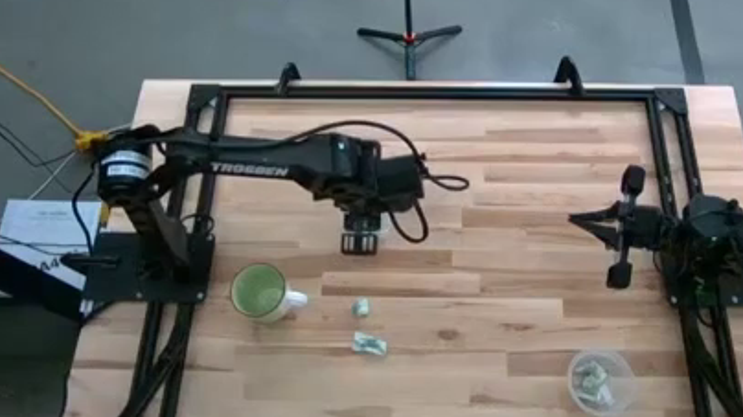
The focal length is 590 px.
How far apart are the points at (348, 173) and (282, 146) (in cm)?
8.8
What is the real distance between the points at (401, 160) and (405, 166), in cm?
1.0
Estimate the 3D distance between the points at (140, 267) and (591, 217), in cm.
72.4
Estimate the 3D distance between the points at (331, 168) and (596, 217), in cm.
42.4
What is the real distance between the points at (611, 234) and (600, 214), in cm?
3.8
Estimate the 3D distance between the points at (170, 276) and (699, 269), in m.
0.846
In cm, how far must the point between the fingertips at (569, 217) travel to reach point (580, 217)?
1.8
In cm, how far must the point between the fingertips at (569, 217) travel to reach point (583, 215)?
2.4
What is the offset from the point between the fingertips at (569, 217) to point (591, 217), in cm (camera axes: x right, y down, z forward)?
3.0, -0.1, -1.7
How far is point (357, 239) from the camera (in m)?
0.902
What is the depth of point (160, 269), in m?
0.910
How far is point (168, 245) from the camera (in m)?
0.885
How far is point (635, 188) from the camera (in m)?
0.886
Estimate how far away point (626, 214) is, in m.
0.889
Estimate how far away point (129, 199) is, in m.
0.687
